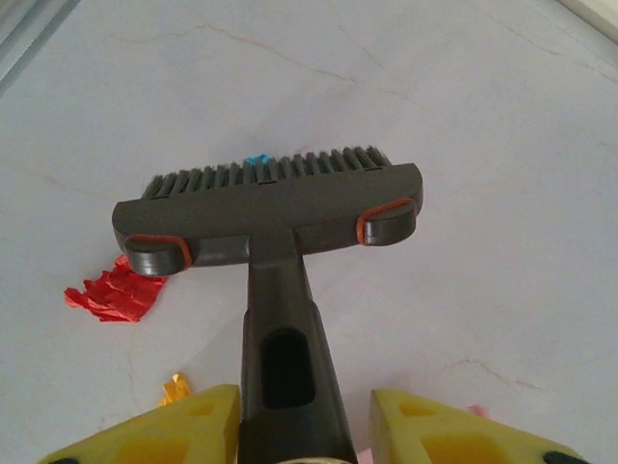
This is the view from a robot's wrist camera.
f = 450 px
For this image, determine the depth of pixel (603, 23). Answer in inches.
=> Around 16.0 in.
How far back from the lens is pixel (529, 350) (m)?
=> About 0.355 m from the camera.
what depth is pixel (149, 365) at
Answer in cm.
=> The depth is 31.3 cm.
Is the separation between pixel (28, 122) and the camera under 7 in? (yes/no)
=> no
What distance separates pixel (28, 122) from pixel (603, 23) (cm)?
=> Around 49.3 cm.
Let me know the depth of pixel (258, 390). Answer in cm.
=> That's 9.4 cm.
